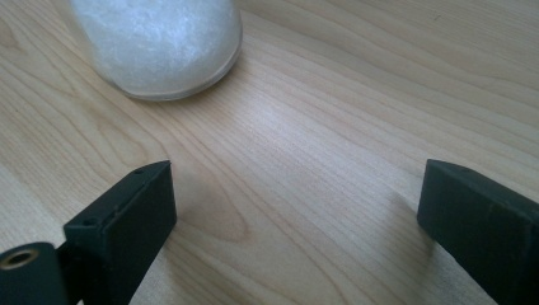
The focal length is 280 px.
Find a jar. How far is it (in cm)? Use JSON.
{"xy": [159, 46], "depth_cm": 12.0}
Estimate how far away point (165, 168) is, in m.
0.086
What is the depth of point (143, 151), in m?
0.134
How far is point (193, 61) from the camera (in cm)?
12.9
